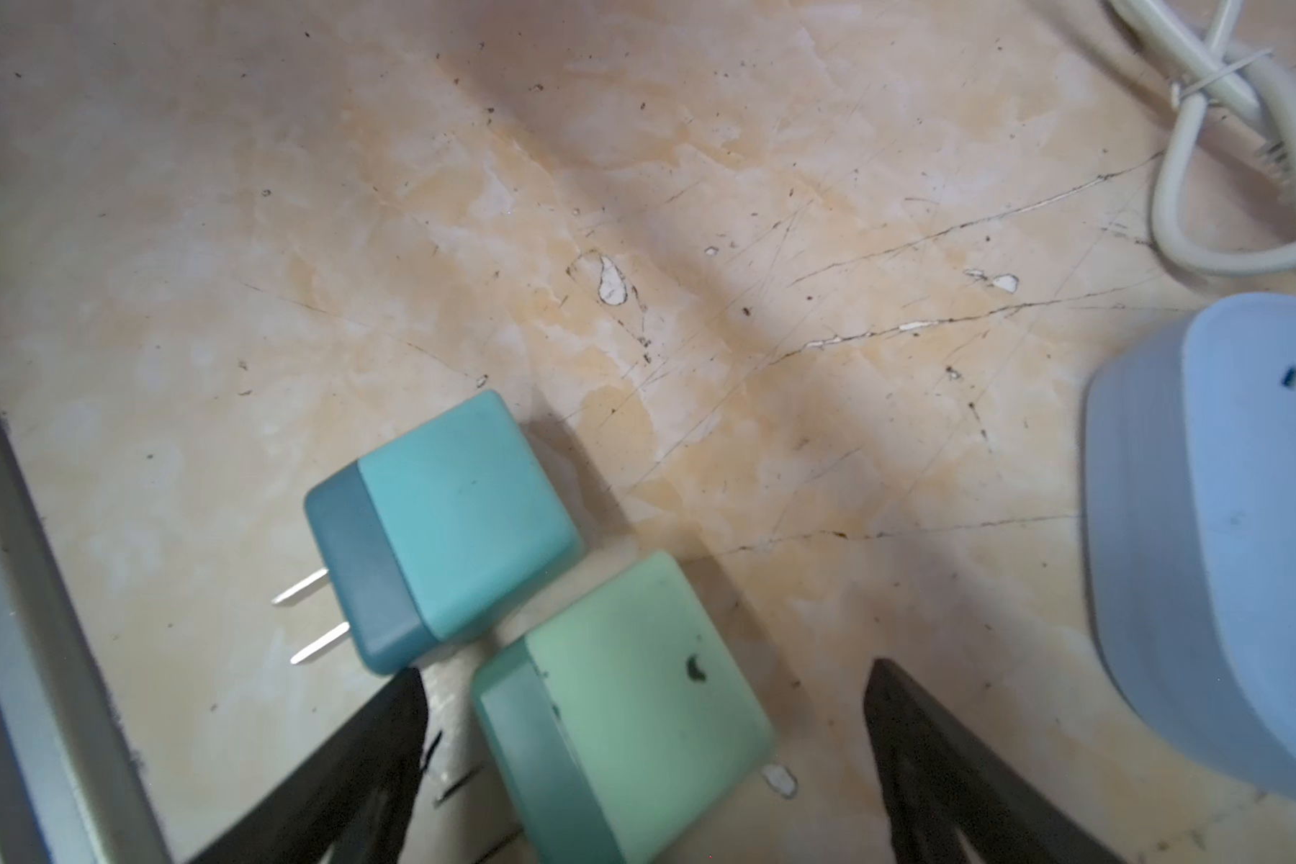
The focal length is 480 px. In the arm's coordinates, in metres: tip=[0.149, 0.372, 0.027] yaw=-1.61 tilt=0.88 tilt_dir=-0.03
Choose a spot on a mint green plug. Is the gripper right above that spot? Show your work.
Mint green plug: pixel (628, 718)
Going straight down, the gripper lands at: (639, 700)
Error right in the picture ≈ -0.002 m
Error up in the picture ≈ -0.002 m
Picture right, in the arm's axes = (cos(yaw), sin(yaw)) = (cos(-1.61), sin(-1.61)) = (-0.039, -0.999)
Picture up, in the arm's axes = (-sin(yaw), cos(yaw)) = (0.999, -0.039)
Move = error right × picture right + error up × picture up = -0.002 × (-0.039, -0.999) + (-0.002) × (0.999, -0.039) = (-0.002, 0.002) m
Goal = tip + move = (0.149, 0.372) + (-0.002, 0.002) = (0.147, 0.374) m
Distance to move = √((-0.002)² + 0.002²) = 0.003 m
Lined up (within 0.02 m)? 0.003 < 0.02, so yes
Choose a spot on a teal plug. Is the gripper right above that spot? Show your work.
Teal plug: pixel (456, 515)
Going straight down, the gripper lands at: (639, 700)
Error right in the picture ≈ -0.037 m
Error up in the picture ≈ 0.032 m
Picture right, in the arm's axes = (cos(yaw), sin(yaw)) = (cos(-1.61), sin(-1.61)) = (-0.039, -0.999)
Picture up, in the arm's axes = (-sin(yaw), cos(yaw)) = (0.999, -0.039)
Move = error right × picture right + error up × picture up = -0.037 × (-0.039, -0.999) + 0.032 × (0.999, -0.039) = (0.033, 0.036) m
Goal = tip + move = (0.149, 0.372) + (0.033, 0.036) = (0.182, 0.408) m
Distance to move = √(0.033² + 0.036²) = 0.049 m
Lined up (within 0.02 m)? 0.049 ≥ 0.02, so no
